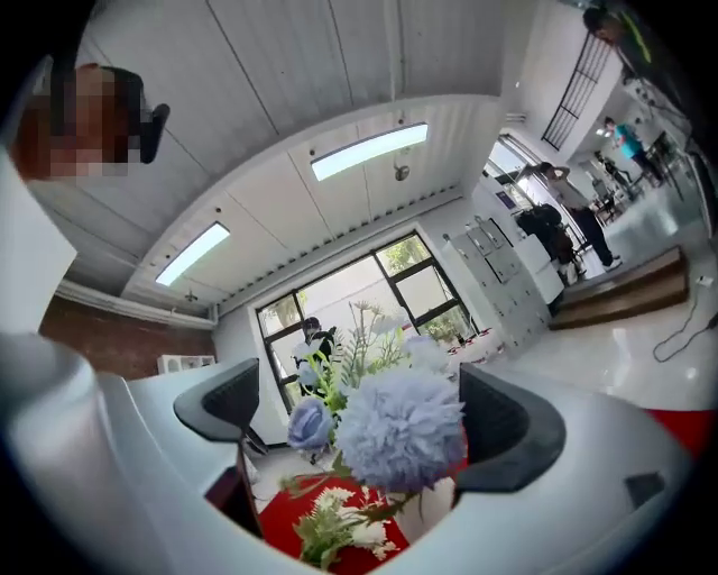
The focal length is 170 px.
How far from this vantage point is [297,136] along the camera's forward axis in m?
1.092

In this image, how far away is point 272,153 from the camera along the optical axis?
44.14 inches

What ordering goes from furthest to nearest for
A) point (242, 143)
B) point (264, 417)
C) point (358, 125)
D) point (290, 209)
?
point (264, 417), point (290, 209), point (358, 125), point (242, 143)

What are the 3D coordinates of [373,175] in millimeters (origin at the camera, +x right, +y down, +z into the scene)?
(234, -1410, 2004)

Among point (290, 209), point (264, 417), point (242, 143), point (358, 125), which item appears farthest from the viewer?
point (264, 417)

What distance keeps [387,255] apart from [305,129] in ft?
7.965

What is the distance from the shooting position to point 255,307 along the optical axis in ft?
10.341

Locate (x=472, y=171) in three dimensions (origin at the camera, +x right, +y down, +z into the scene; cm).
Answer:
(205.9, -196.3, 230.2)

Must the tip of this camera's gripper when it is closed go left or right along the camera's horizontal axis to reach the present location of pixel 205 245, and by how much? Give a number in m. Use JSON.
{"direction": "left", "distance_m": 1.517}

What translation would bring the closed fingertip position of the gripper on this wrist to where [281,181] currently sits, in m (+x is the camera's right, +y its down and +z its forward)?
(-0.786, -1.145, 1.470)

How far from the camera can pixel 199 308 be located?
273.1 cm

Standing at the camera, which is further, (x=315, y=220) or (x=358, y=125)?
(x=315, y=220)

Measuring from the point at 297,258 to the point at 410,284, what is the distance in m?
2.061

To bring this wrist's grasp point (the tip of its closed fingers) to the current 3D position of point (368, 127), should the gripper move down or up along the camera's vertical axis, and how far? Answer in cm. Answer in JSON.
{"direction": "up", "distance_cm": 165.9}

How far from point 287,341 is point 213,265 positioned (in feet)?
6.072

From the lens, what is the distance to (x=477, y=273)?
2.001 m

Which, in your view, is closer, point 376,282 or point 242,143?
point 242,143

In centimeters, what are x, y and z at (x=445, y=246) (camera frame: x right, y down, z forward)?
(137.0, -55.8, 235.9)

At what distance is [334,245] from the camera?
2.920 meters

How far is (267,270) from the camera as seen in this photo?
2.836 meters

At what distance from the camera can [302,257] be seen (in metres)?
2.965

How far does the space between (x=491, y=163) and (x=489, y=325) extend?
435.3cm

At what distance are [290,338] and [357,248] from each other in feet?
6.849

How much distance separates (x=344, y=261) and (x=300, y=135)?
2.166 meters

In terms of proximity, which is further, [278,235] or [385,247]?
[385,247]

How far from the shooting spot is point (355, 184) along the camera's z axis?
203.4cm

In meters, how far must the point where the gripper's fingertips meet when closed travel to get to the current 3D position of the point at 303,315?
3.158
